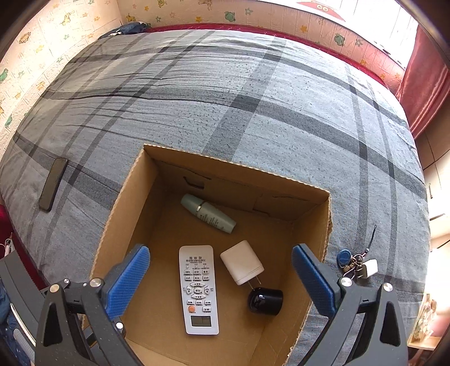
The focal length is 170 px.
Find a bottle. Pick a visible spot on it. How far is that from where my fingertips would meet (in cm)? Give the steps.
Where the fingertips would meet: pixel (223, 243), depth: about 12.9 cm
Bottle: pixel (204, 210), depth: about 24.5 cm
Forward = object depth - fingertip depth = 24.5 - 12.9 = 11.6 cm
Right of the fingertips: about -2.7 cm
Down from the fingertips: about -1.5 cm
Distance = sqrt(forward^2 + right^2 + down^2) = sqrt(11.6^2 + (-2.7)^2 + (-1.5)^2) = 12.0 cm
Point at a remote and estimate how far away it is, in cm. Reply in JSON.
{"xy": [197, 277], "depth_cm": 21.0}
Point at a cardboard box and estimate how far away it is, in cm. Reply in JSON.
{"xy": [277, 212], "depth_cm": 24.0}
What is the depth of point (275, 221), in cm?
25.9
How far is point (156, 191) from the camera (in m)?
0.238
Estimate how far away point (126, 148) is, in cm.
32.3
